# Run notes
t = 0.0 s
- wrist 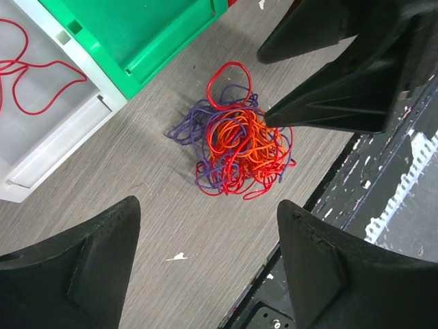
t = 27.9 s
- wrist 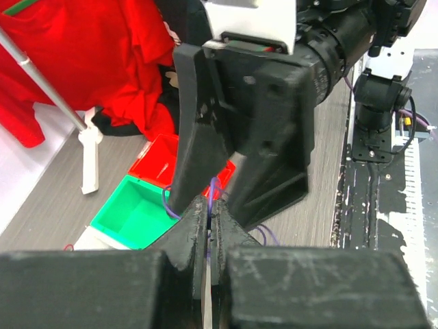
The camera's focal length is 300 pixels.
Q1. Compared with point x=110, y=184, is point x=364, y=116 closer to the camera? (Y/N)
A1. Y.

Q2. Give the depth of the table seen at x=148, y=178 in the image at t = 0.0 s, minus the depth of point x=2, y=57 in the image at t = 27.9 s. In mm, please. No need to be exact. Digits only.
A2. -286

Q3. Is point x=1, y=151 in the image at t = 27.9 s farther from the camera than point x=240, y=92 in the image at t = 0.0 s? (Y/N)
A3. Y.

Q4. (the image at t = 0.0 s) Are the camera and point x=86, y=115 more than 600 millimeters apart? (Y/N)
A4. N.

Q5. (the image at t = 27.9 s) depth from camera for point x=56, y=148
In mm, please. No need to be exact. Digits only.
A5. 800

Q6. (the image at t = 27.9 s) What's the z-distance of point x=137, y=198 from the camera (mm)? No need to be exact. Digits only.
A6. 628

